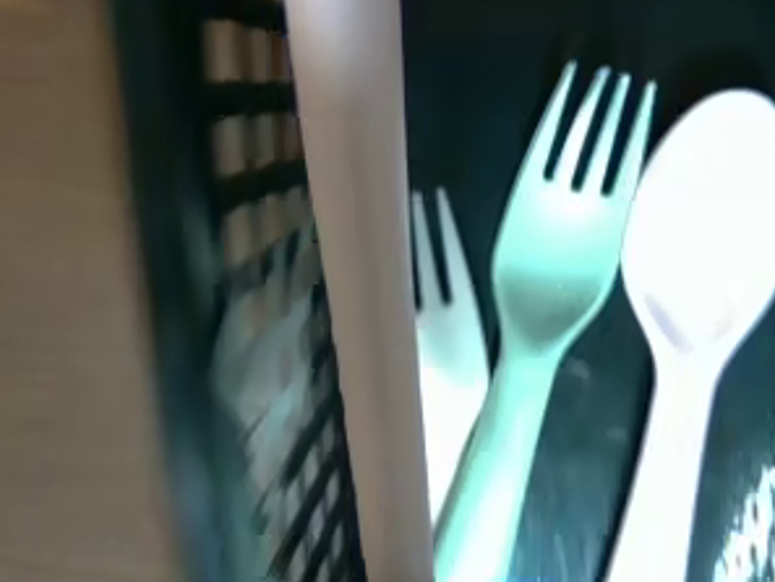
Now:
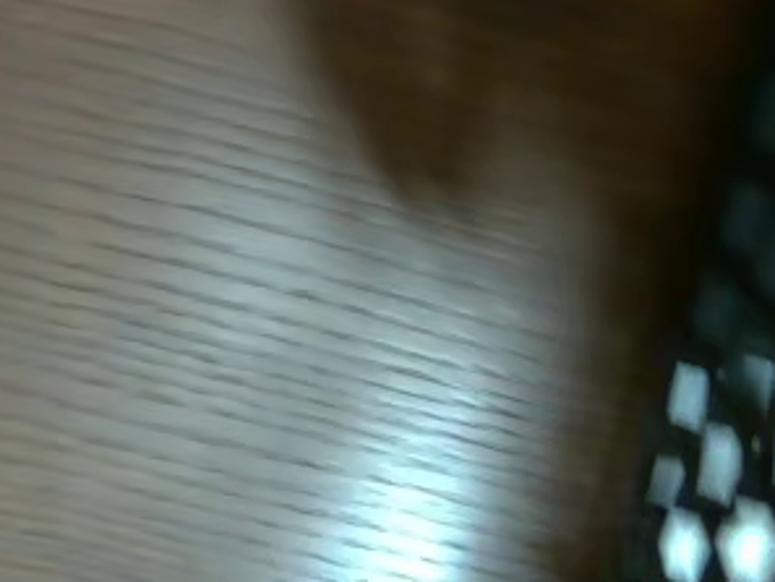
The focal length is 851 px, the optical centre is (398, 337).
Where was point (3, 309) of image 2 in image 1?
out of view
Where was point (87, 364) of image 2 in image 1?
out of view
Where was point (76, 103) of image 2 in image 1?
out of view
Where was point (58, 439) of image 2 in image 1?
out of view
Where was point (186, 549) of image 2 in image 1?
[5, 442]
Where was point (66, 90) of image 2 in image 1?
out of view
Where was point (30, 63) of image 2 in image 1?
out of view
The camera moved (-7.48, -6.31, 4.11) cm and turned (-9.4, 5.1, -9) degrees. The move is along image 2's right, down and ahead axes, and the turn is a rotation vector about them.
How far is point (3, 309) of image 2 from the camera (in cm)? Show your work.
Match in image 1: out of view, so can't triangulate
Depth ≈ 13.5 cm
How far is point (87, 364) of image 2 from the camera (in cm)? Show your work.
Match in image 1: out of view, so can't triangulate
Depth ≈ 13.9 cm
